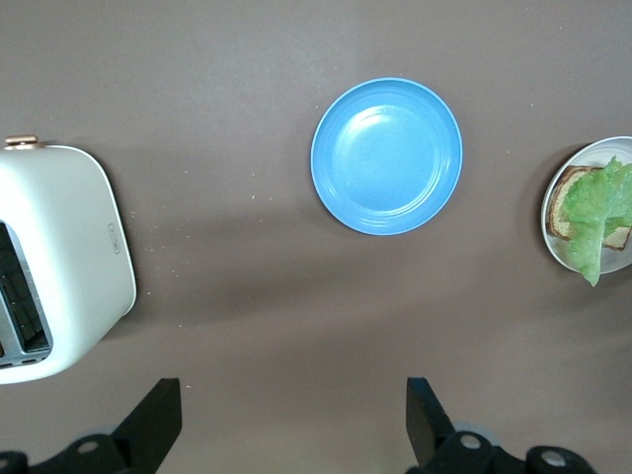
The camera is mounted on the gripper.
Prompt: Relative to the gripper, is the blue plate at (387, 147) on the left? Return a boolean.
Response: False

Prompt: Where is the toaster left-right relative to the gripper fingers, and how far (cm)?
Response: Roughly 23.2 centimeters left for the toaster.

Prompt: How far in front of the tool tip does the blue plate sit along the gripper's pointing direction, ignoring sideways offset (cm)?
Response: Approx. 35.0 centimeters.

